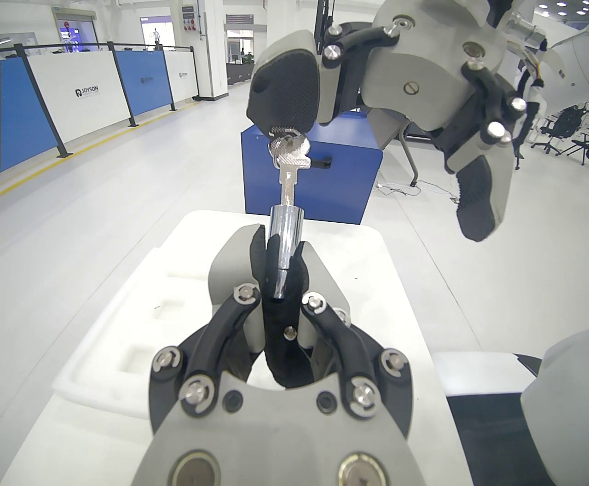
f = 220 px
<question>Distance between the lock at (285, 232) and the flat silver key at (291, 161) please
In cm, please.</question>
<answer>4.5</answer>
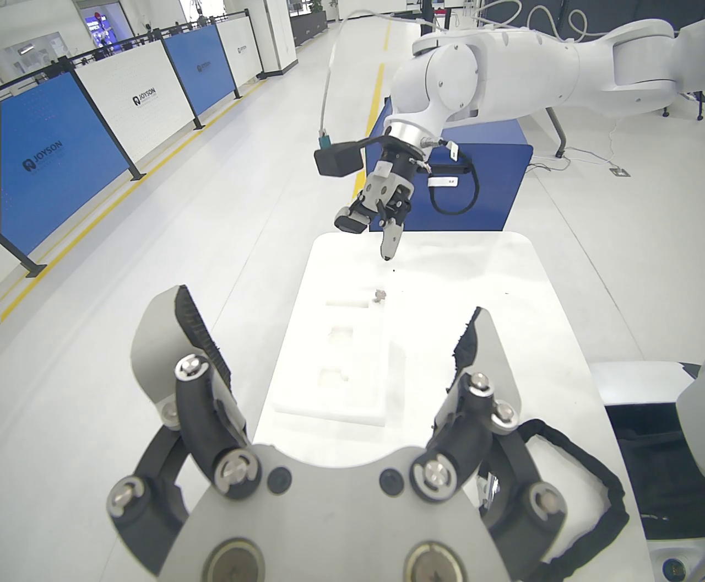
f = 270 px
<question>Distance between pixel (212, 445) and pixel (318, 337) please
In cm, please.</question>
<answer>47.9</answer>
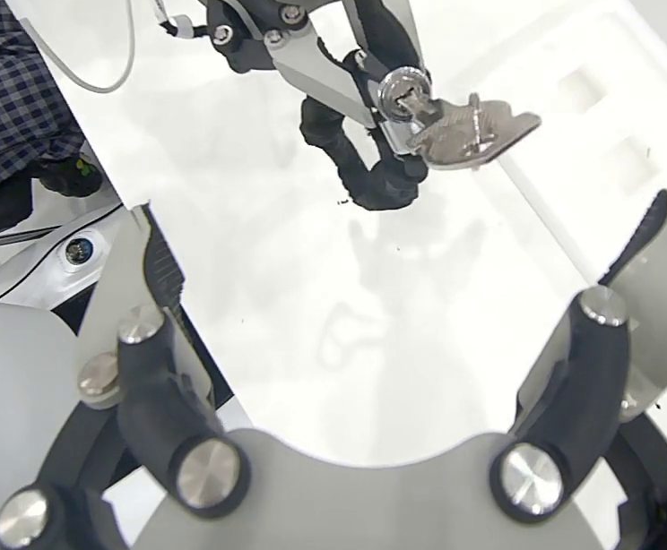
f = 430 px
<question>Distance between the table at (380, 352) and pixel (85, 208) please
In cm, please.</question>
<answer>95.3</answer>
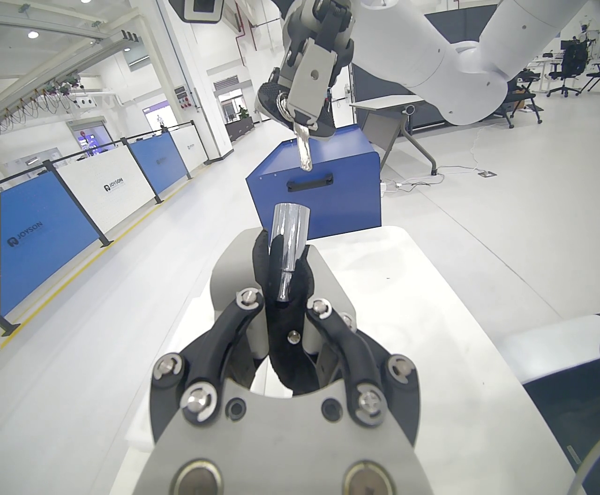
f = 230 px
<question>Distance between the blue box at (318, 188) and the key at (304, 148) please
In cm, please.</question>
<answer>57.3</answer>
